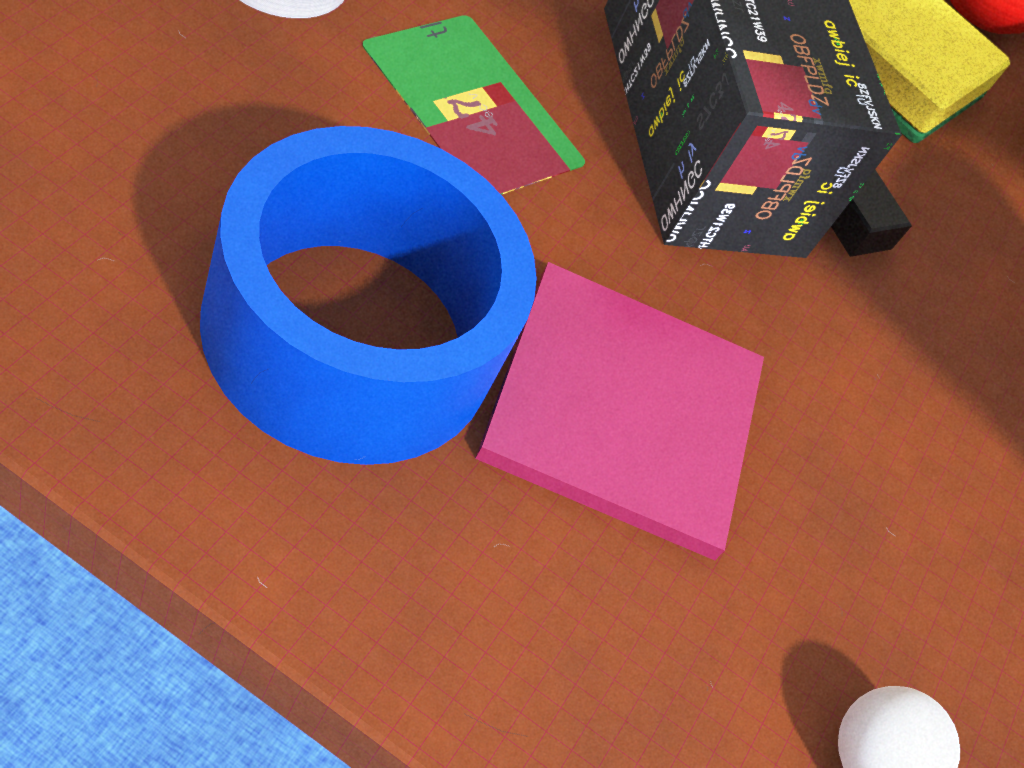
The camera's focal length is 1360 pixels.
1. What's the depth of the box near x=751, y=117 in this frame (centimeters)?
~47 cm.
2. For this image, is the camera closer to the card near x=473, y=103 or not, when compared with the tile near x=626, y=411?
No.
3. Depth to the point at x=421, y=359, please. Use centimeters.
~40 cm.
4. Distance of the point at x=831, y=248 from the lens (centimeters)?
~55 cm.
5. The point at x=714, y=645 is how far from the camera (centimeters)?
~43 cm.
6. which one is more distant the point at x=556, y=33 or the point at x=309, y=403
The point at x=556, y=33.
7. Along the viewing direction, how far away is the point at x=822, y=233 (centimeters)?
~53 cm.
